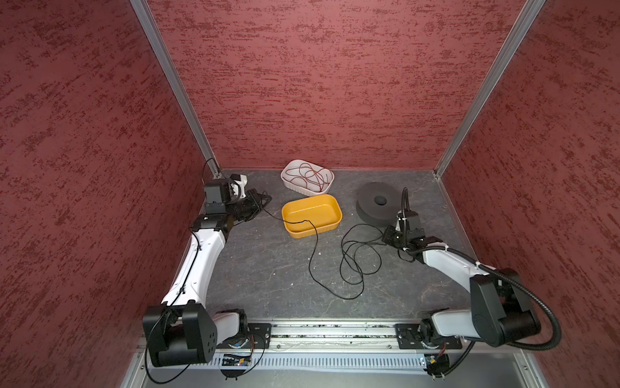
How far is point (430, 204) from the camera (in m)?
1.104
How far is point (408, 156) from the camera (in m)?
1.200
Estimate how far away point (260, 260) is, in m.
0.930
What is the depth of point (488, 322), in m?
0.445
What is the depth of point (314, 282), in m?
0.874
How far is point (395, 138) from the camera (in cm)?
111.5
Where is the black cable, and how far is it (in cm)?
(335, 296), 83.7 cm
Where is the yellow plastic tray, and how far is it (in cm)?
(324, 212), 106.8 cm
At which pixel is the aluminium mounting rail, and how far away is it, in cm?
(294, 334), 77.2 cm
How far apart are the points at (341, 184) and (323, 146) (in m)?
0.210
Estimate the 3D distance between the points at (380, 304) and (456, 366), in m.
0.263
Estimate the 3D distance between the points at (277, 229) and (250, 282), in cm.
24.2
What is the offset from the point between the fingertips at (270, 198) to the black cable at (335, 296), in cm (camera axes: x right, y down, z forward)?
22.6, 35.2, 3.6
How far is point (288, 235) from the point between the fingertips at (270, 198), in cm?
25.1
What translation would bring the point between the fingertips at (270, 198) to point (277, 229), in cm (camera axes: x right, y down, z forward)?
-1.2, 14.2, 22.0
